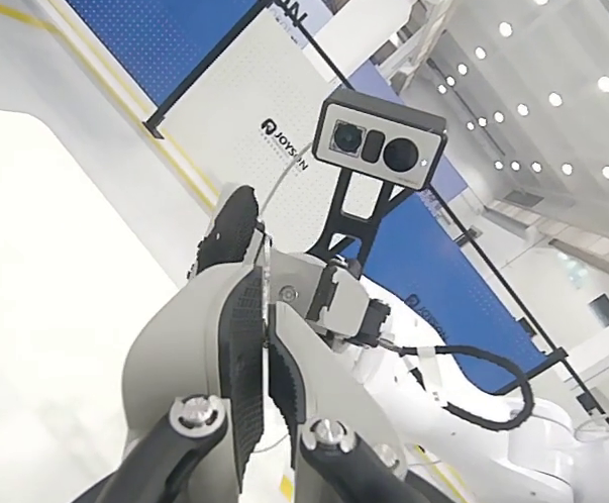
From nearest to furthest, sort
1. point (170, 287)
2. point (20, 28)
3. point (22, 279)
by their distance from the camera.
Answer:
point (22, 279) < point (170, 287) < point (20, 28)

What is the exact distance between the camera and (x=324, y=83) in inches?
123.08

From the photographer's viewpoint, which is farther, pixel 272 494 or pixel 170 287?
pixel 170 287

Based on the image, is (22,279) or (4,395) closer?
(4,395)

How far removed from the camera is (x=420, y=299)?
3359 mm

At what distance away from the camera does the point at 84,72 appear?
9.864 ft

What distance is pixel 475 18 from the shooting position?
6.751 m

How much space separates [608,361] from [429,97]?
13.802 ft

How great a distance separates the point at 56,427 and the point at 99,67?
3.402 metres

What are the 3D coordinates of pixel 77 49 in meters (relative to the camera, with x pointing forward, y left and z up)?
(3.138, 1.456, 1.292)

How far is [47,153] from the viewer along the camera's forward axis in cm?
62.6

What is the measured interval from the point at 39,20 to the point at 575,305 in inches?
260.73

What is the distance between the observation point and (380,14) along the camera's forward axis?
5.860 m

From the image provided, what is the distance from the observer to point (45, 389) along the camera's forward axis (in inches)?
14.95

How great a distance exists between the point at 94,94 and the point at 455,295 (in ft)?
8.630

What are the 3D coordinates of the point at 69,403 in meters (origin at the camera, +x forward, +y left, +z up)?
(0.393, 0.204, -0.131)

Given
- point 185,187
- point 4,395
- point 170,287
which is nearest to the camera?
point 4,395

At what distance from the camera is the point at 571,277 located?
6.484 meters

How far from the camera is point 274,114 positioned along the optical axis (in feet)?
10.467

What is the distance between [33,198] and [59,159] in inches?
4.87

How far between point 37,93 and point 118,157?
48.8 cm

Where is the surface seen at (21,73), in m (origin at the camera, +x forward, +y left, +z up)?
(2.301, 1.350, 0.855)

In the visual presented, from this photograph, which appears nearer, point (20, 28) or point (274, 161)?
point (20, 28)
